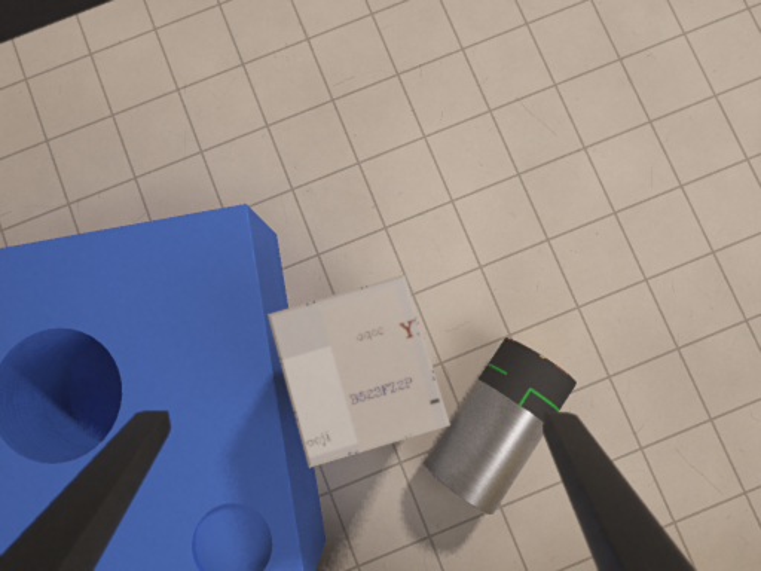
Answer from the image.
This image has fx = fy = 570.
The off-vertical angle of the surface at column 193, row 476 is 90 degrees.
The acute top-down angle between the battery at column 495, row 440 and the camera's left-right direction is 56 degrees.
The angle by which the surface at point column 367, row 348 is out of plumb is 90 degrees.
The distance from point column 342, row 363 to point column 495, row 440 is 9 centimeters.
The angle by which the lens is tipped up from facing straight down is 7 degrees.
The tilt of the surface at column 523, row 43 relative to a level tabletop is 0 degrees.
